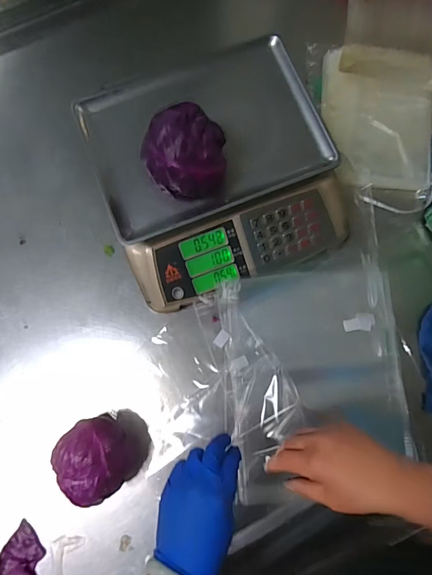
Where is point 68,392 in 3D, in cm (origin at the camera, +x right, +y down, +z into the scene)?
(-23.5, 16.7, 60.4)

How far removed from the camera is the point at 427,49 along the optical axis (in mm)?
653

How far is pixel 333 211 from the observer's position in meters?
0.583

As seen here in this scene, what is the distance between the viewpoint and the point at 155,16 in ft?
2.364

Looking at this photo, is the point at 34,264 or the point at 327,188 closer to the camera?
the point at 327,188

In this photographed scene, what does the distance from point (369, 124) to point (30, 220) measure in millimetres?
603

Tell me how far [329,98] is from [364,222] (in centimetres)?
22.9

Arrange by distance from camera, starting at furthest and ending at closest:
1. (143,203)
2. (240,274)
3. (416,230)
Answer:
(416,230)
(240,274)
(143,203)

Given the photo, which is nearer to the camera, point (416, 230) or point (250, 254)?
point (250, 254)

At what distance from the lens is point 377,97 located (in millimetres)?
655

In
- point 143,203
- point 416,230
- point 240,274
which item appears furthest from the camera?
point 416,230

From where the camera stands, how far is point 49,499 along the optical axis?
56.9 cm

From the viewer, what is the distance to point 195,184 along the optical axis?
481 mm

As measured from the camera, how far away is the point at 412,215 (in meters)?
0.636

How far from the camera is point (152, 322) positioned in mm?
614

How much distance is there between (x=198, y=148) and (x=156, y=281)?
20.8 cm

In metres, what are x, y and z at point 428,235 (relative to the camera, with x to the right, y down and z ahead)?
(0.353, -0.087, 0.630)

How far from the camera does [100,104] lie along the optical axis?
560 millimetres

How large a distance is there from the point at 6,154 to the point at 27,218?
0.137 metres

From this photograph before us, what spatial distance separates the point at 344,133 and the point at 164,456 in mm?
613

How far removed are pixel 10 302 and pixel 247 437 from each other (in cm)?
43.7

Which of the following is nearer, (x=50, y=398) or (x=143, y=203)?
(x=143, y=203)

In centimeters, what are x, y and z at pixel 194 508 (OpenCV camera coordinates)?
(-2.1, 21.4, 36.6)
